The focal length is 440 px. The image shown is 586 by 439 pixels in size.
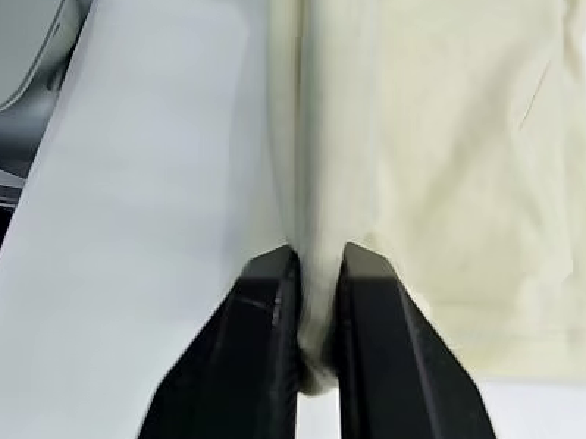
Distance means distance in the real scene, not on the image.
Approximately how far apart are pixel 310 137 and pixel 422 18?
186mm

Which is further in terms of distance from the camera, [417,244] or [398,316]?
[417,244]

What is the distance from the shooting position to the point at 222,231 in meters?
0.206

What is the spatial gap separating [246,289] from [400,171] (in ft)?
0.516

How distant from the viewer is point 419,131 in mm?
218

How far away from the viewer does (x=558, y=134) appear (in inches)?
8.55

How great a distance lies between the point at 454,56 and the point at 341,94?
17.4 centimetres

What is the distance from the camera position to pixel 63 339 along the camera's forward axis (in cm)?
19.5

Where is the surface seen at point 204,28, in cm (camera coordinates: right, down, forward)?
(-4.5, -9.8, 23.4)

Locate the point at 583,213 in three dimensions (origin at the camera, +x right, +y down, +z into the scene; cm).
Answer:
(14.0, -0.3, 20.6)

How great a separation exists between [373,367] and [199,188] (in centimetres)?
16.4

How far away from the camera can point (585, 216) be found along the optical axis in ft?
0.674

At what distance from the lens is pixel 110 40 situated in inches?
9.08

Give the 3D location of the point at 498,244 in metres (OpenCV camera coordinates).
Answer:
(0.095, 0.011, 0.199)

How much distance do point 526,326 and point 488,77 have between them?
12.5cm

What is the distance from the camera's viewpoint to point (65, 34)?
0.223 metres

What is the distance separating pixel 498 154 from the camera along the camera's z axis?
0.693 feet

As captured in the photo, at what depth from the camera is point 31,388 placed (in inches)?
7.49

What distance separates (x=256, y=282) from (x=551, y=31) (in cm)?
23.8

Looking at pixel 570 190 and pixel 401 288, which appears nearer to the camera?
pixel 401 288
